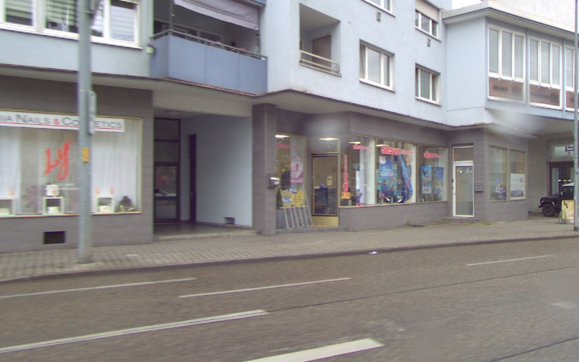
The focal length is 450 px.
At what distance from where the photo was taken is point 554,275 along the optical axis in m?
7.38

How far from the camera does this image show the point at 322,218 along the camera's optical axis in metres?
15.4

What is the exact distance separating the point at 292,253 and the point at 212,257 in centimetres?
198

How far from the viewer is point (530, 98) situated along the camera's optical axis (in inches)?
825

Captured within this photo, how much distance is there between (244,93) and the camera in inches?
511

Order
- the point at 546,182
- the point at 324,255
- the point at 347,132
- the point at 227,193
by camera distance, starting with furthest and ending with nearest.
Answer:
the point at 546,182 → the point at 347,132 → the point at 227,193 → the point at 324,255

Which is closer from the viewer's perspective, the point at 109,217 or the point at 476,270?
the point at 476,270

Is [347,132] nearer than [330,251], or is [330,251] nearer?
[330,251]

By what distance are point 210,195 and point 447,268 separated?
9065mm

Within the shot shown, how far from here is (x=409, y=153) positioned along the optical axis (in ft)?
60.3

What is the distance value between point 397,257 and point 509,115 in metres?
15.5

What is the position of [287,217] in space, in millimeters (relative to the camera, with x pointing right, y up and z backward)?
(-64, -1152, -14926)

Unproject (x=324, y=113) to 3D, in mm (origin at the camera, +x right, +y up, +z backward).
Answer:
(1214, 2216, -15382)

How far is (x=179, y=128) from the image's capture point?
54.7ft

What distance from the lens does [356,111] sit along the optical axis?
15403 millimetres

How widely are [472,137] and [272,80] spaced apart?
10.5 m

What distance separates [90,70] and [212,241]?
4.80 metres

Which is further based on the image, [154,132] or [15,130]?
[154,132]

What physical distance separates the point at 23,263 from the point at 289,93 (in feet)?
24.8

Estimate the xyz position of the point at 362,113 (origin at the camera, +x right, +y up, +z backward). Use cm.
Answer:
(257, 227, -1564)

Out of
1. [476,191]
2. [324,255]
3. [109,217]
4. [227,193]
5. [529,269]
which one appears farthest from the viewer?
[476,191]

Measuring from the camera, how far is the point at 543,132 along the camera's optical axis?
28.9m

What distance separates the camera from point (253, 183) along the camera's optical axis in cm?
1385
